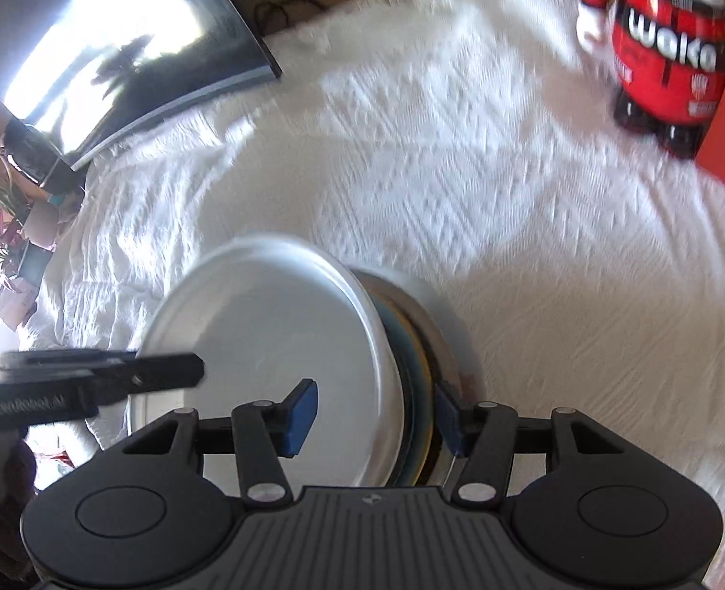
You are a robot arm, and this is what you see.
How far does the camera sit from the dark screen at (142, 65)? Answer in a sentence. The distance from the camera to the dark screen at (142, 65) is 31.1 cm.
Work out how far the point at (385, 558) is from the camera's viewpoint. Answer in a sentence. Relative to the camera, the point at (385, 558) sits at a depth of 4.0 cm.
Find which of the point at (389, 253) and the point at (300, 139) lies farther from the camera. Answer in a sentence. Looking at the point at (389, 253) and the point at (300, 139), the one further back is the point at (300, 139).
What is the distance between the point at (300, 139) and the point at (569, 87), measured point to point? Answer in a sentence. Measured in 3D, the distance from the point at (300, 139) to the point at (569, 87) is 25.9 cm.
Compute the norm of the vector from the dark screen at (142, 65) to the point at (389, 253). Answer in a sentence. The vector from the dark screen at (142, 65) to the point at (389, 253) has a length of 39.1 cm.
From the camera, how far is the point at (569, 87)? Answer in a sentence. Measured from the camera, the point at (569, 87) is 23.4 cm away.
